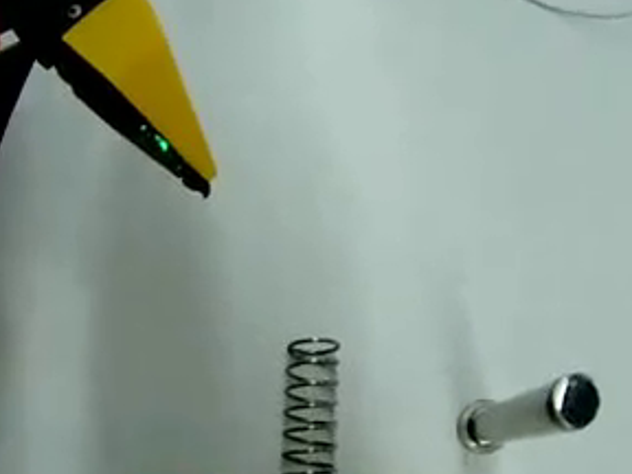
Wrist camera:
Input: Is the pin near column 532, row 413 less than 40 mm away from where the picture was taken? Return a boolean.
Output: False
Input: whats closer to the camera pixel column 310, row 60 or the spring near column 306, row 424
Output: spring near column 306, row 424
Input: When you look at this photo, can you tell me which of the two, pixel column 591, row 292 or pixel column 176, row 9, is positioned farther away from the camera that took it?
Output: pixel column 176, row 9
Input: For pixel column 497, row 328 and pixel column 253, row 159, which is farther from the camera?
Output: pixel column 253, row 159
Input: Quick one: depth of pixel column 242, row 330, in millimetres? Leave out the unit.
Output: 142
